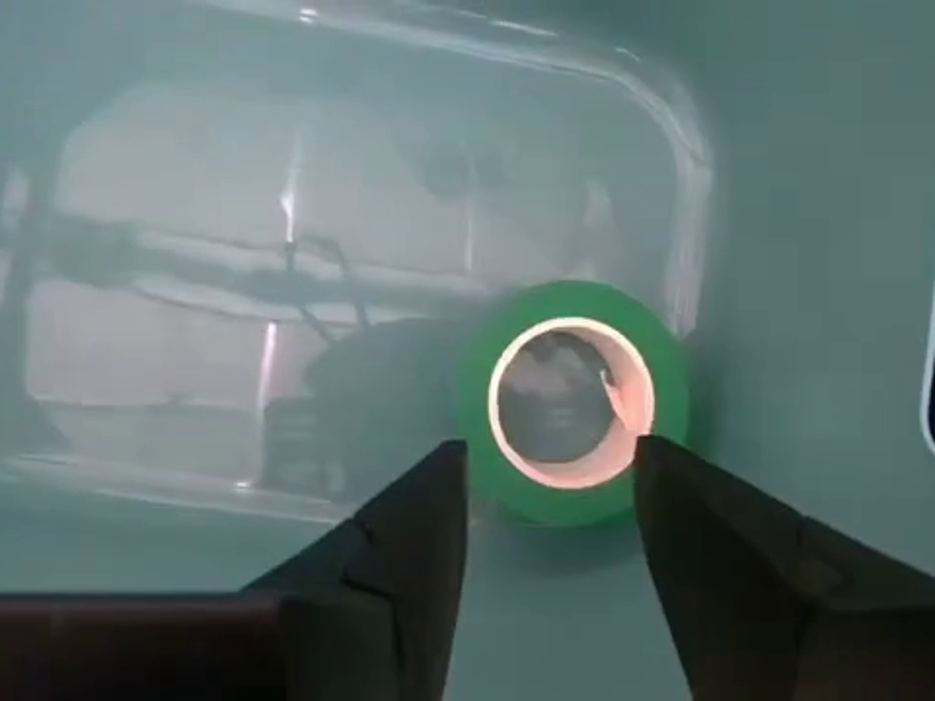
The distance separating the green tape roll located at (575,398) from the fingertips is seven centimetres.
